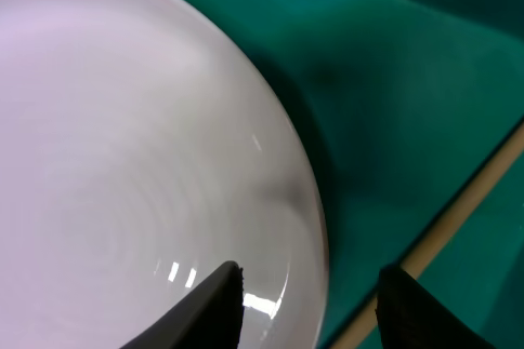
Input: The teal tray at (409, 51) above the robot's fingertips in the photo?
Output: yes
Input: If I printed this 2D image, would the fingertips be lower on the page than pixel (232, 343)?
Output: no
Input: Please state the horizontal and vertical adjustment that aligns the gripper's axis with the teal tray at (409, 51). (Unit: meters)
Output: right: 0.033 m and up: 0.054 m
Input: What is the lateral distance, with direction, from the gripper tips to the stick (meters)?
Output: right: 0.040 m
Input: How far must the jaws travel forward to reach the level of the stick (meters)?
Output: 0.024 m
